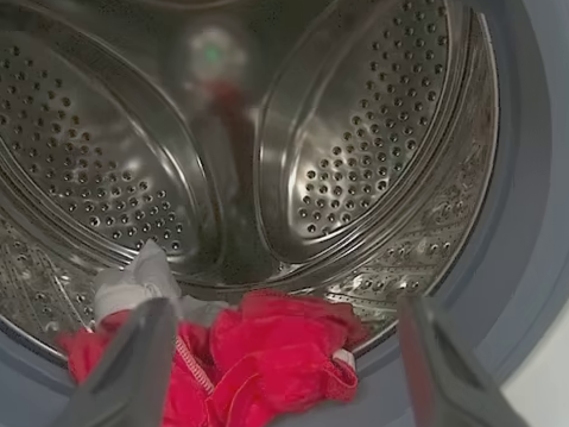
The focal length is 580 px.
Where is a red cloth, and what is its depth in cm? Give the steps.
Pixel: (261, 365)
Edges: (229, 309), (273, 417)
Apparent size = √((273 − 229)² + (417 − 309)²) = 117 px
True size ≈ 6.7 cm
Depth = focal length × true size / apparent size = 580 × 6.7 / 117 = 33.2 cm
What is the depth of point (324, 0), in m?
0.483
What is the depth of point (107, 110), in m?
0.528
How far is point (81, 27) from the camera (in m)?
0.491
